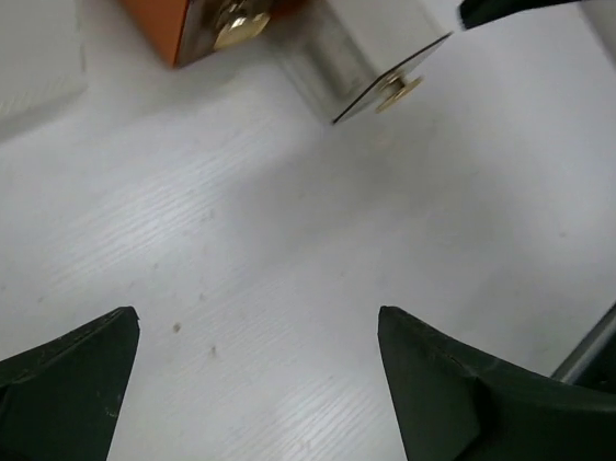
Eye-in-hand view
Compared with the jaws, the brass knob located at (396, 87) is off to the right.
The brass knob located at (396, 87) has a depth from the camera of 31.2 centimeters.
